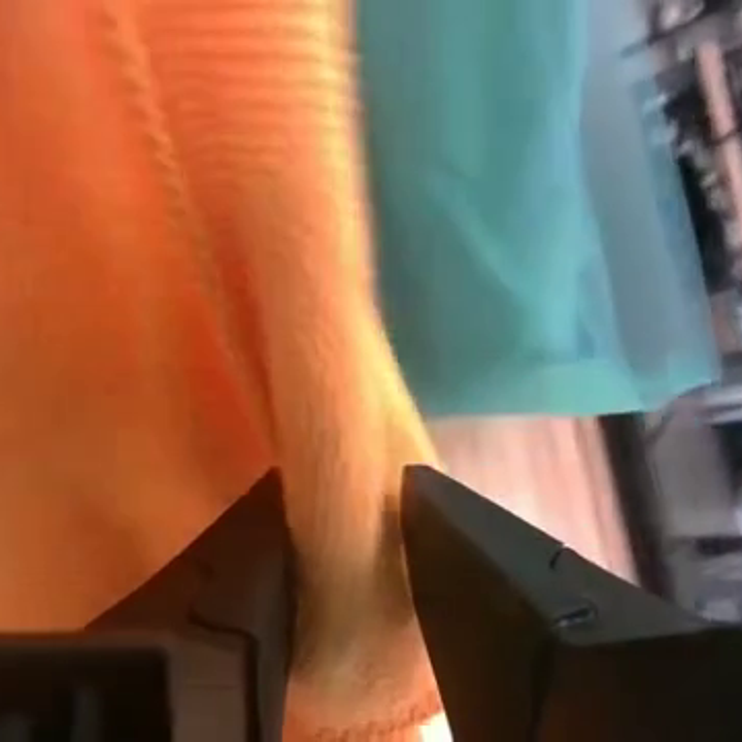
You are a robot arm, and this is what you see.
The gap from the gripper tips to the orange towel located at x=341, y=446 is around 1.8 centimeters.
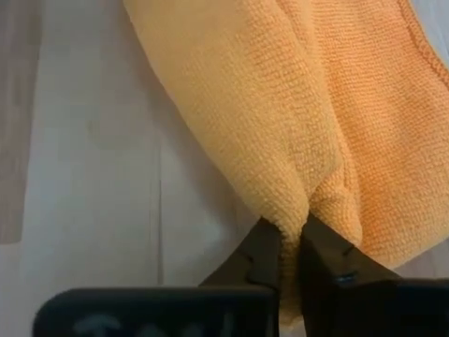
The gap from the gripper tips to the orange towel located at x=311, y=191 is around 1.8 centimeters.
